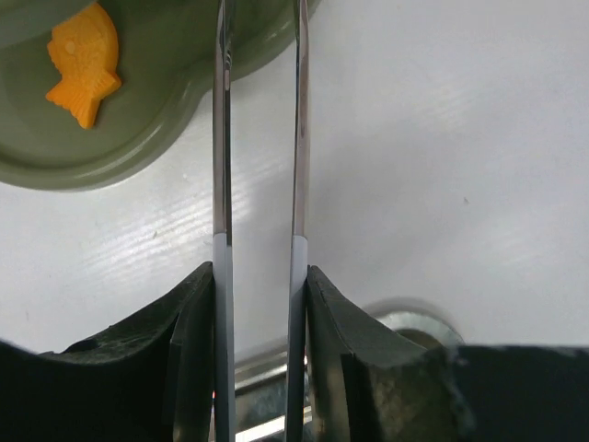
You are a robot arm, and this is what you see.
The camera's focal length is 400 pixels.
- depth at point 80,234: 21.8 centimetres
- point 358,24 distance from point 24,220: 21.5 centimetres
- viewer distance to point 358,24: 21.9 centimetres
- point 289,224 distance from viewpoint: 22.2 centimetres
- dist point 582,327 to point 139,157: 26.5 centimetres
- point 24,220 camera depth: 21.6 centimetres
